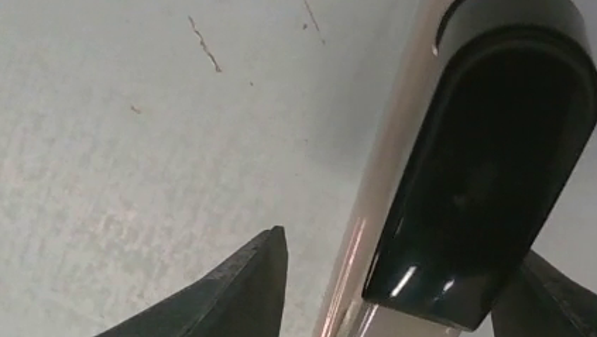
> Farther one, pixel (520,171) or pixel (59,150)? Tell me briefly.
Pixel (59,150) is the more distant one.
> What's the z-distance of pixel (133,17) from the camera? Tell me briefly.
Roughly 0.161 m.
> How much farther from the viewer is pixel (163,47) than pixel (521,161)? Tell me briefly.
By about 0.066 m.
